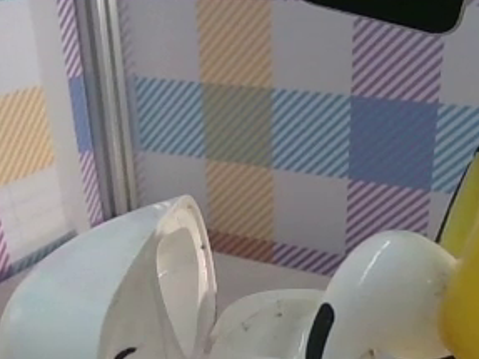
Physically, between the earbud and the lid, the wider object is the lid.
The lid at <105, 326> is offset from the earbud at <384, 293>, in the camera's directions, by 2.6 centimeters left, 0.2 centimeters down and 1.5 centimeters back.
